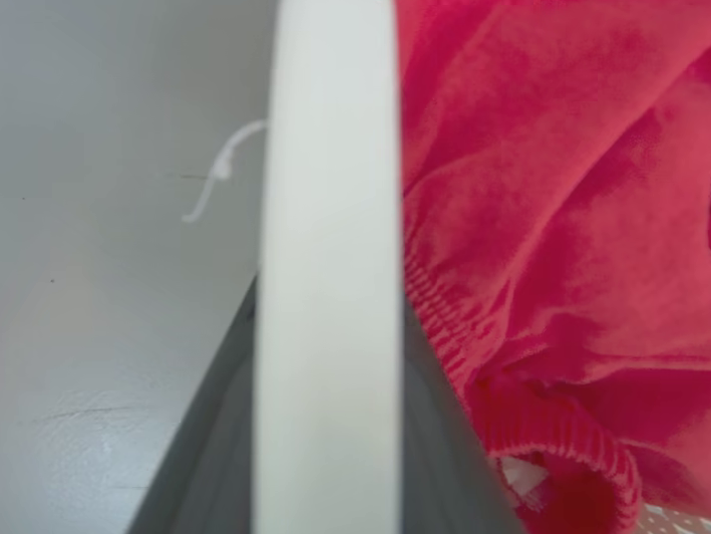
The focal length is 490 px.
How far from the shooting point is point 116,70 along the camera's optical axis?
15.4 centimetres

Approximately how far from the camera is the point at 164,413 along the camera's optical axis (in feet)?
0.617

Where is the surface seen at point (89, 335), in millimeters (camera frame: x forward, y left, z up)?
(172, 96, -25)

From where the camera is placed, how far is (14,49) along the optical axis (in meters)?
0.142

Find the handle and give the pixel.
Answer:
(329, 126)

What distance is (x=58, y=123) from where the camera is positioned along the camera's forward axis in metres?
0.152

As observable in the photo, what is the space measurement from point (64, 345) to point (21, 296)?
0.023 metres

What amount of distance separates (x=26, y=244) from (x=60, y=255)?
0.038ft

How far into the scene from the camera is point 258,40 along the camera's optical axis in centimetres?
16.7

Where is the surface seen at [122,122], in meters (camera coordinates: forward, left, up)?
(0.158, 0.080, 0.050)

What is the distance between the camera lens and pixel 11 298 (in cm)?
15.9

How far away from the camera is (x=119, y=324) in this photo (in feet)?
0.573

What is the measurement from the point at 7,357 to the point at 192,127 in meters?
0.104

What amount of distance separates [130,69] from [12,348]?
0.106 metres

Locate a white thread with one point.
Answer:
(216,173)

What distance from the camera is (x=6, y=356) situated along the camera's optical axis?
0.534 ft
